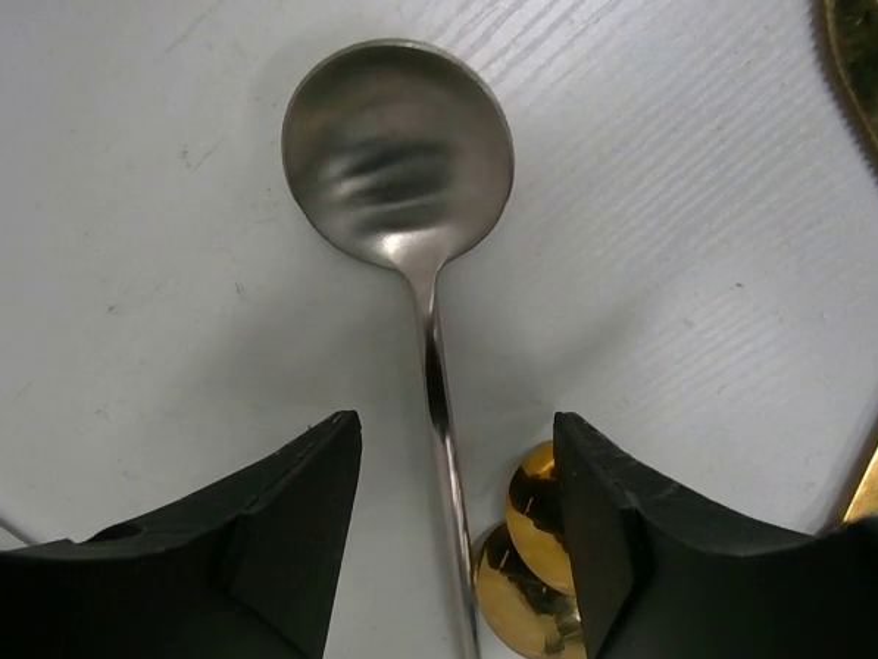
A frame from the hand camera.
**Question:** Scanning this photo from top to bottom, which of the gold spoon at (534,511) or the silver spoon at (397,146) do you reach last? Answer in JSON.
**Answer:** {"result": "the gold spoon"}

**Question:** If the image is covered over from the top downward, is the gold spoon at (534,511) hidden before the silver spoon at (397,146)? Answer in JSON.
**Answer:** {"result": "no"}

**Question:** The gold spoon at (534,511) is not as close as the silver spoon at (397,146) to which side edge of the photo, right or left? Answer in JSON.
**Answer:** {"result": "left"}

**Question:** If the gold spoon at (534,511) and the silver spoon at (397,146) traded places, would the gold spoon at (534,511) end up to the left or right of the silver spoon at (397,146)? Answer in JSON.
**Answer:** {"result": "left"}

